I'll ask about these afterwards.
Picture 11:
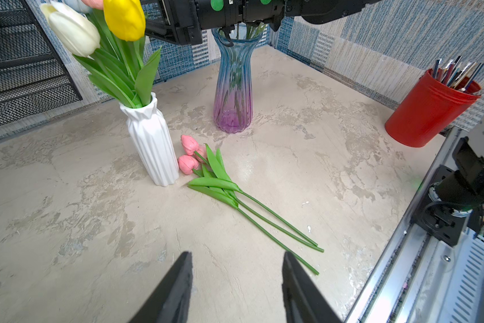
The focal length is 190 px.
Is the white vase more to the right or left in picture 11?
left
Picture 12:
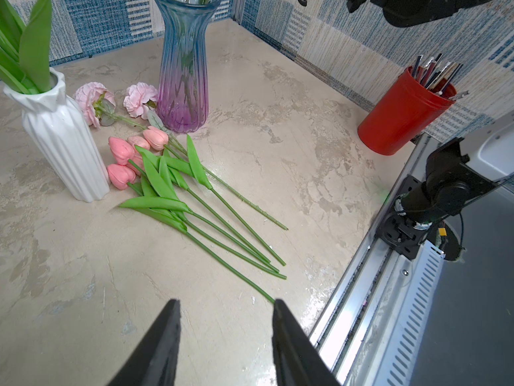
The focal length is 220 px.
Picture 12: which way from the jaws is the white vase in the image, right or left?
left
